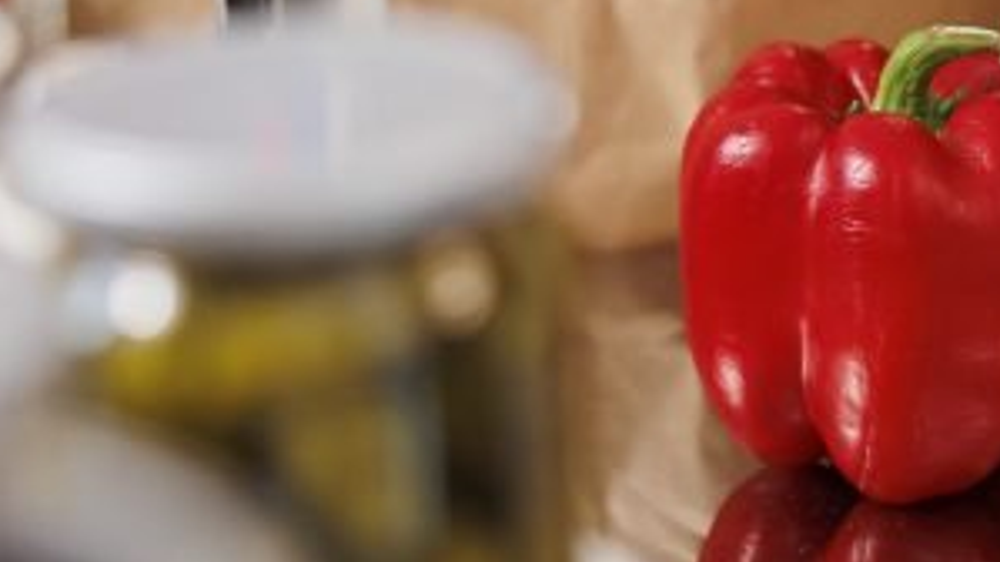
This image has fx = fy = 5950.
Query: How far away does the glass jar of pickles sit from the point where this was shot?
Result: The glass jar of pickles is at a depth of 90.8 cm.
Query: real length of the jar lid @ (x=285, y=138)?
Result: The physical length of the jar lid @ (x=285, y=138) comes to roughly 8.7 cm.
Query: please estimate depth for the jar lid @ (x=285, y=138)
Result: From the viewpoint of this photo, the jar lid @ (x=285, y=138) is 91.5 cm away.
